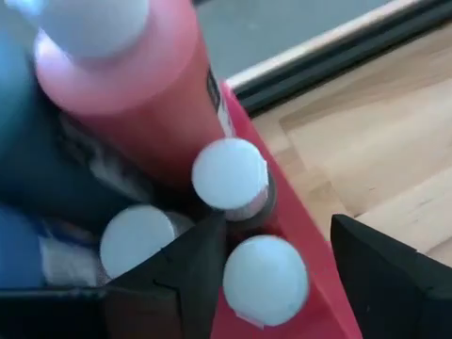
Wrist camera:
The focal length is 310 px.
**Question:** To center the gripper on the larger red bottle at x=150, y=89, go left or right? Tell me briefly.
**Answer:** The lateral correction needed for the larger red bottle at x=150, y=89 is to the left.

